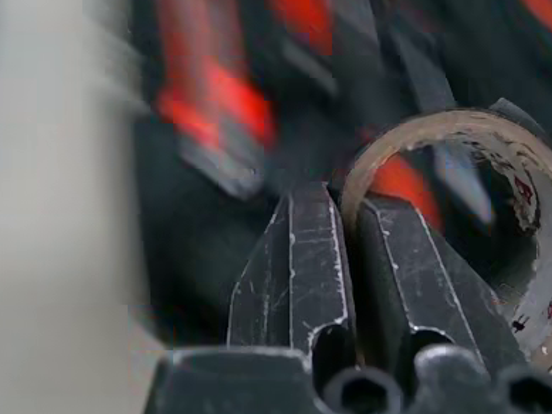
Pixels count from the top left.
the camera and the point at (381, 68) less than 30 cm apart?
yes
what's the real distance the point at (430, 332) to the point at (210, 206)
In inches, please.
5.8 in
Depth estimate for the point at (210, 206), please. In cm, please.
20.2 cm
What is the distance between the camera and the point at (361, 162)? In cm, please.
9.3 cm
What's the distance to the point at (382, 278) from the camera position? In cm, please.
7.0 cm
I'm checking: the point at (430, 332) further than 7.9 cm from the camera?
no
